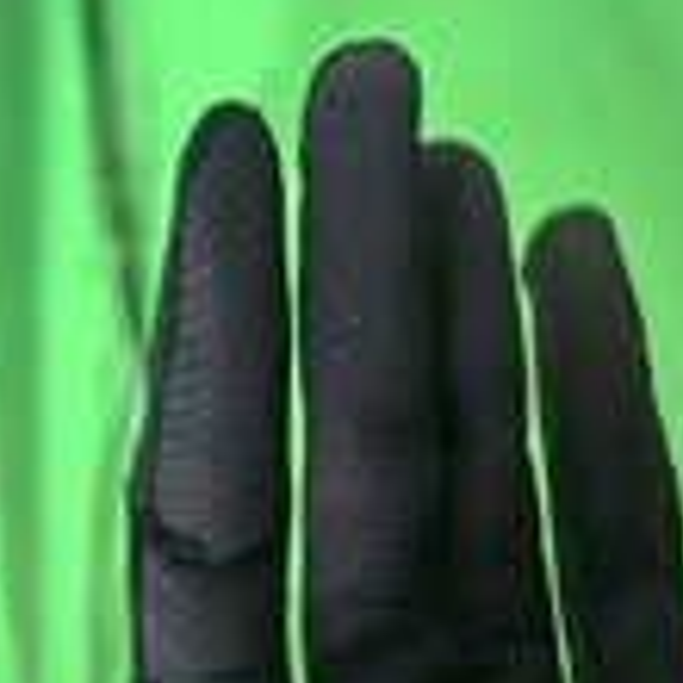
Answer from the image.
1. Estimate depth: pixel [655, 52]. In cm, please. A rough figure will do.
106 centimeters
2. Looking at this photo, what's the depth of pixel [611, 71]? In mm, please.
1066 millimeters
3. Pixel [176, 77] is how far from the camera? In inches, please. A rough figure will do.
46 inches
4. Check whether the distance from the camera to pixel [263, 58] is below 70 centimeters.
No
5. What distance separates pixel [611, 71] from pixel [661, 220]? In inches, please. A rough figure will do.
6 inches
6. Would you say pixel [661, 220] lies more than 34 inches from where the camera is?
Yes
